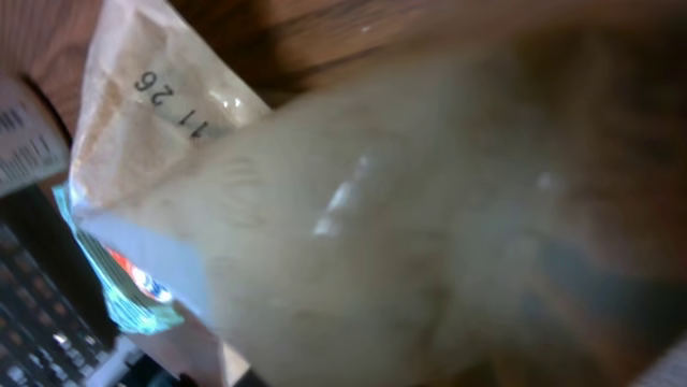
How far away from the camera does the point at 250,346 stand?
0.071 metres

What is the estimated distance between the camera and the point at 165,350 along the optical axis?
0.438 metres

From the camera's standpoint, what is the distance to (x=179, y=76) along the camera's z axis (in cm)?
9.1

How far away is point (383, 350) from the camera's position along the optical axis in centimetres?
6.6

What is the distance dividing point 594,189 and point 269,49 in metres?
0.076

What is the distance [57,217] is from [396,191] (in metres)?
0.520

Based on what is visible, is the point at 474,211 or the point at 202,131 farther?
the point at 202,131

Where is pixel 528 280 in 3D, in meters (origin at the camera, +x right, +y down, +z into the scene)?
(0.033, 0.015, 0.060)

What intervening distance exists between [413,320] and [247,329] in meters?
0.035

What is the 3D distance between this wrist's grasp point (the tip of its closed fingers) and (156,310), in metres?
0.169

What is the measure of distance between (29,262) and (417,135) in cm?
52.1

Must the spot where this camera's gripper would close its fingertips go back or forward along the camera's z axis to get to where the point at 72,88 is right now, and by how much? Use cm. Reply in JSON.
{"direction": "forward", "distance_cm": 8.9}

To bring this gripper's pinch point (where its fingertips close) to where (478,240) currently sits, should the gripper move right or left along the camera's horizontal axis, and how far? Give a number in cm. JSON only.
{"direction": "right", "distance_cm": 2.4}

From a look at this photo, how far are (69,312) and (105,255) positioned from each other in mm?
334

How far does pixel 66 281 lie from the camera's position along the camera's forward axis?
0.438 meters

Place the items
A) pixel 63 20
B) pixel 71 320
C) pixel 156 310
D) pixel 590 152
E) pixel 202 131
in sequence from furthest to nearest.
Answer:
pixel 71 320
pixel 156 310
pixel 63 20
pixel 202 131
pixel 590 152

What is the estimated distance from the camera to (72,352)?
446 mm

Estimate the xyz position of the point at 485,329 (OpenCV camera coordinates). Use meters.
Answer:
(0.027, 0.025, 0.064)

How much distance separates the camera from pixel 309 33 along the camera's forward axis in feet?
0.261

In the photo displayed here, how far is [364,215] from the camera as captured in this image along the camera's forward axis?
0.066 meters

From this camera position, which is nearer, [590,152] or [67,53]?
[590,152]

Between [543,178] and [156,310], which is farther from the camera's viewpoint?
[156,310]

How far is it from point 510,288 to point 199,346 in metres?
0.319

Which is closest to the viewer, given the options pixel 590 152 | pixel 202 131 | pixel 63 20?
pixel 590 152

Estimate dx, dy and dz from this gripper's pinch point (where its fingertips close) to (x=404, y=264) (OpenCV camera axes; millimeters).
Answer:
(12, -21, -30)

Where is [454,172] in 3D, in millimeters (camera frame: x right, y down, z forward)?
(20, -3, 60)

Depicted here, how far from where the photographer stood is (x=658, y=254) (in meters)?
0.056
